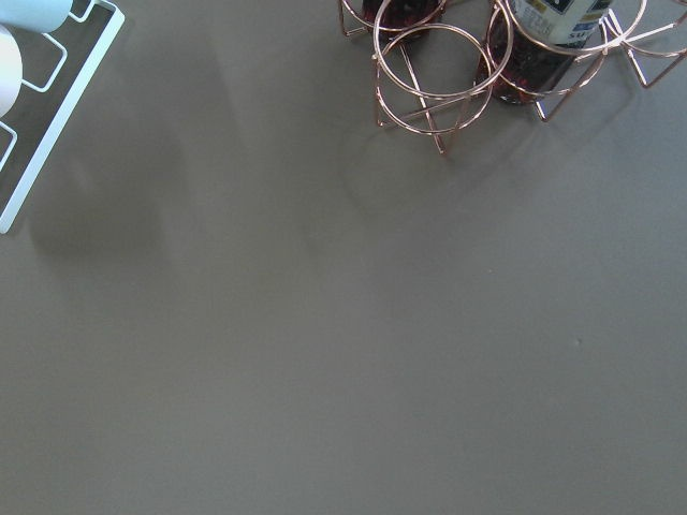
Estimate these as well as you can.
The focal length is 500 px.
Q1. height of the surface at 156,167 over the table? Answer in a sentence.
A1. It's 0.000 metres up.

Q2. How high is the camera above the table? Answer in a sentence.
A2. It's 0.417 metres up.

